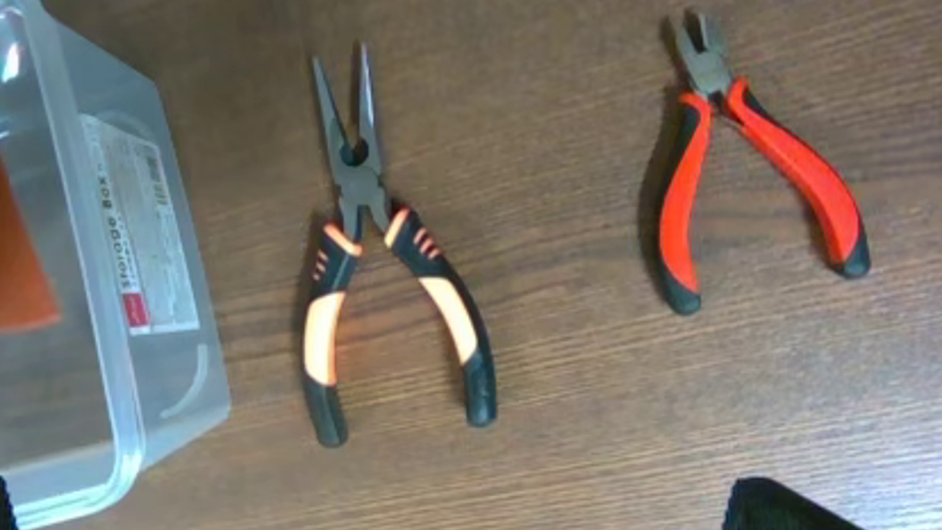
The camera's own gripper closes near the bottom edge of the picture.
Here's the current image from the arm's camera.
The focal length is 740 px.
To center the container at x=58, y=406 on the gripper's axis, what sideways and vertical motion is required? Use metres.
left 0.15 m, down 0.15 m
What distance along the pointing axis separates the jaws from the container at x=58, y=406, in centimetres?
22 cm
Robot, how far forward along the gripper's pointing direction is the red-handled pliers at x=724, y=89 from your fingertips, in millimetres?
201 mm
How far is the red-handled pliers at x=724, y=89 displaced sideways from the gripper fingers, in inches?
right 5 in
